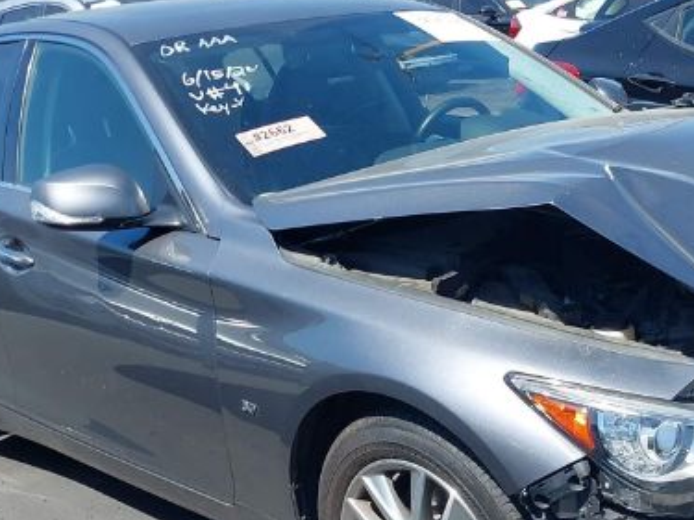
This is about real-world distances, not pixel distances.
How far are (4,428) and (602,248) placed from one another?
260 cm

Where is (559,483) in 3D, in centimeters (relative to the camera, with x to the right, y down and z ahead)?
(44, 46, 266)

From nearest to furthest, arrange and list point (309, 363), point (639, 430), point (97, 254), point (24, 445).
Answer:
point (639, 430) → point (309, 363) → point (97, 254) → point (24, 445)

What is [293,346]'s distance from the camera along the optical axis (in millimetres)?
3329

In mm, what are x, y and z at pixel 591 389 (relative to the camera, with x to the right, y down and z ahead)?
(510, 269, 2710)

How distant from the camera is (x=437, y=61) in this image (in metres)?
4.44

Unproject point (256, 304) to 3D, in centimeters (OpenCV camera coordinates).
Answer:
(-24, 12, 345)

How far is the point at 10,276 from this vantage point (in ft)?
14.5

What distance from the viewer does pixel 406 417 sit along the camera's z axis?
3076 mm

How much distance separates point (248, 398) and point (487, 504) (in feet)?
2.86

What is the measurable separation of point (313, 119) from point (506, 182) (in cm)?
109

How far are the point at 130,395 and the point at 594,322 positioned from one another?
156cm

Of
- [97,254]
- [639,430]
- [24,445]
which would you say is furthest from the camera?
[24,445]

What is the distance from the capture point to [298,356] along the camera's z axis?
10.8 feet

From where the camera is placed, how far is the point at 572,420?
2.68 metres

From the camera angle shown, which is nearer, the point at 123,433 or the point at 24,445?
the point at 123,433

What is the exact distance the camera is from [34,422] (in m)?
4.60

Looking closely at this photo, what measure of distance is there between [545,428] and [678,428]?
11.1 inches

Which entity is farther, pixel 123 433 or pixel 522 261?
pixel 123 433

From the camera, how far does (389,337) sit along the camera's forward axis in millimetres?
3086

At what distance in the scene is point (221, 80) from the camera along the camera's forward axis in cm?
404

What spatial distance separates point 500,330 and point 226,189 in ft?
3.53

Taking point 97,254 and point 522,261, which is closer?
point 522,261
